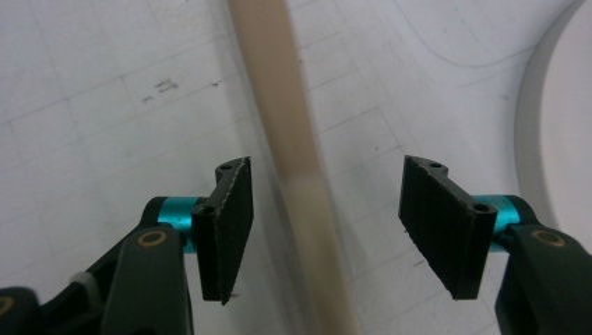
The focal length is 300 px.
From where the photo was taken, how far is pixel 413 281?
118 millimetres

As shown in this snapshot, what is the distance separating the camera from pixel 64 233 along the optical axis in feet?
0.382

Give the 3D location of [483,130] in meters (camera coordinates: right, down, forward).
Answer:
(0.081, -0.016, 0.130)

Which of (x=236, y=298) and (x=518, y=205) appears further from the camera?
(x=236, y=298)

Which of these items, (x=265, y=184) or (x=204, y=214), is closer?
(x=204, y=214)

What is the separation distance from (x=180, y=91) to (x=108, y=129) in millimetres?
33

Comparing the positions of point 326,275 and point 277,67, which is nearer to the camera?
point 326,275

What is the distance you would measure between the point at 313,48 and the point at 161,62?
0.067 m

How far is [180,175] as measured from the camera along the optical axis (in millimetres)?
122

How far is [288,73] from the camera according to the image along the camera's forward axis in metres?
0.121

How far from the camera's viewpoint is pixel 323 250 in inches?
3.74

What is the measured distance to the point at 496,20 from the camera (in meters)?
0.141

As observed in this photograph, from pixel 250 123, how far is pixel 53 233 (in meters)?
0.087

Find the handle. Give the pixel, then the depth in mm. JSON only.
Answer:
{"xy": [293, 168], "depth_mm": 108}

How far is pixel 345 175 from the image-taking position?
0.125m

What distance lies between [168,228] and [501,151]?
0.133 metres

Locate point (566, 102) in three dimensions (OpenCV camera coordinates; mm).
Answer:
(108, -26, 121)

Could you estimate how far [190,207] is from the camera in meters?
0.076
